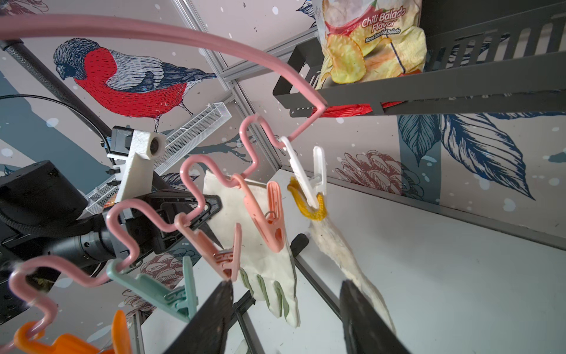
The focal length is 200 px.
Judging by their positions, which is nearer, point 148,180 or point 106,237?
point 106,237

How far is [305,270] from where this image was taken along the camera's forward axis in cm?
50.7

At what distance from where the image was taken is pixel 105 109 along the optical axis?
558mm

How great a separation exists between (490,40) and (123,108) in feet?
2.598

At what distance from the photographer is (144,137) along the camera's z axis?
230 mm

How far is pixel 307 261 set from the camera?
0.533m

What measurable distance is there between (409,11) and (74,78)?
744 mm

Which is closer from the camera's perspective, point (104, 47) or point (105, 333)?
point (104, 47)

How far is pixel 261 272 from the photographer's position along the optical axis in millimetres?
278

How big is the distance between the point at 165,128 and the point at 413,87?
692 mm

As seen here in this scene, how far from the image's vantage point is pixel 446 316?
13.55 inches

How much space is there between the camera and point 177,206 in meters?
0.244

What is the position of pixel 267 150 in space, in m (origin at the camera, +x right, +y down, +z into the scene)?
(-0.073, -0.105, 0.903)

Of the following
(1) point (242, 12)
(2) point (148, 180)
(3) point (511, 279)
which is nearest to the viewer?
(2) point (148, 180)

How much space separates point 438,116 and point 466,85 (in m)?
0.250

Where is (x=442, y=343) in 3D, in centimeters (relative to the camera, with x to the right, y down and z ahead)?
(26.0, 25.7, 32.5)

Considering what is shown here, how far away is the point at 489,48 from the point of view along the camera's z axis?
22.1 centimetres

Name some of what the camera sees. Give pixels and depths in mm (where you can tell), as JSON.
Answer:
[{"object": "leather glove", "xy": [269, 267], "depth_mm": 270}, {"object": "white peg", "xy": [319, 168]}, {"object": "knit glove", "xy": [334, 247]}, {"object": "hanger", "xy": [123, 29]}]
